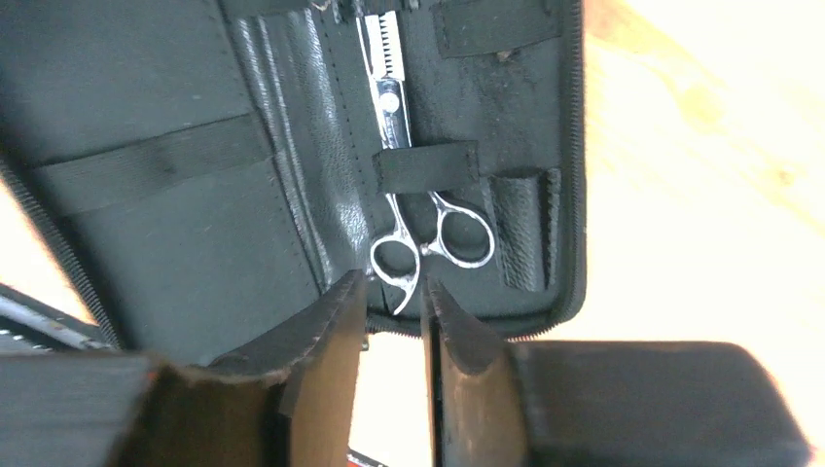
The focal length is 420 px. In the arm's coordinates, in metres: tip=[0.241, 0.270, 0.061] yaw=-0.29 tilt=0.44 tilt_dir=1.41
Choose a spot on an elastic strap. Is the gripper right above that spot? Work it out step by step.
Elastic strap: pixel (427, 165)
Where the gripper would land: (399, 240)
Error right in the image ≈ 0.012 m
Error up in the image ≈ 0.034 m
Image right, in the arm's axes = (cos(yaw), sin(yaw)) = (cos(-0.29), sin(-0.29)) = (0.958, -0.286)
Image up, in the arm's axes = (-sin(yaw), cos(yaw)) = (0.286, 0.958)
Move = error right * image right + error up * image up = 0.012 * (0.958, -0.286) + 0.034 * (0.286, 0.958) = (0.021, 0.029) m
New position = tip + move = (0.241, 0.270) + (0.021, 0.029) = (0.262, 0.299) m
Length of the move = sqrt(0.021^2 + 0.029^2) = 0.036 m
Lined up (within 0.02 m)? 0.036 >= 0.02, so no
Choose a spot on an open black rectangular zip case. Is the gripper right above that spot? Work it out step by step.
Open black rectangular zip case: pixel (175, 223)
Where the gripper would land: (399, 240)
Error right in the image ≈ -0.088 m
Error up in the image ≈ 0.012 m
Image right, in the arm's axes = (cos(yaw), sin(yaw)) = (cos(-0.29), sin(-0.29)) = (0.958, -0.286)
Image up, in the arm's axes = (-sin(yaw), cos(yaw)) = (0.286, 0.958)
Move = error right * image right + error up * image up = -0.088 * (0.958, -0.286) + 0.012 * (0.286, 0.958) = (-0.081, 0.037) m
New position = tip + move = (0.241, 0.270) + (-0.081, 0.037) = (0.160, 0.307) m
Length of the move = sqrt((-0.081)^2 + 0.037^2) = 0.089 m
Lined up (within 0.02 m)? 0.089 >= 0.02, so no
